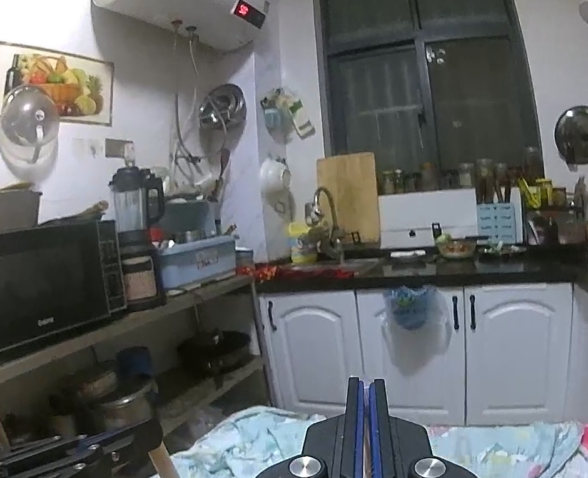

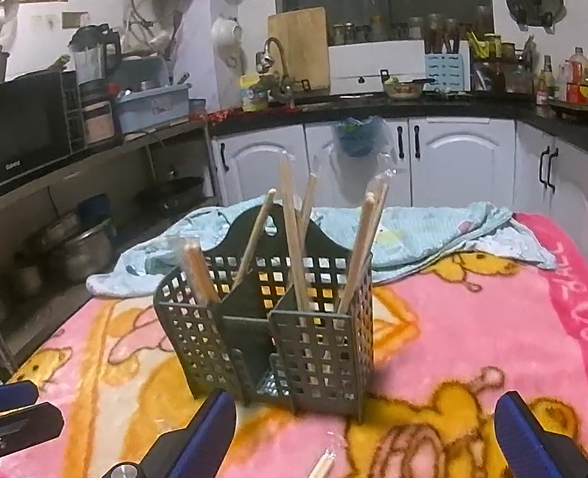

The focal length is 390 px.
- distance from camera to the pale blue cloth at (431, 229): 0.6 meters
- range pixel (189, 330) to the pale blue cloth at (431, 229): 0.4 meters
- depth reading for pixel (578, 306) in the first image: 1.0 meters
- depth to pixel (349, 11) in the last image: 1.9 meters
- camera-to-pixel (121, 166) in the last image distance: 1.6 meters
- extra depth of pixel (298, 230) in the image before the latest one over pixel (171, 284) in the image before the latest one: 0.8 meters
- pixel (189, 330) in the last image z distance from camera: 0.3 meters
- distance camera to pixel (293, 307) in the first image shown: 1.6 meters
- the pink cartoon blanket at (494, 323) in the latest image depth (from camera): 0.4 meters
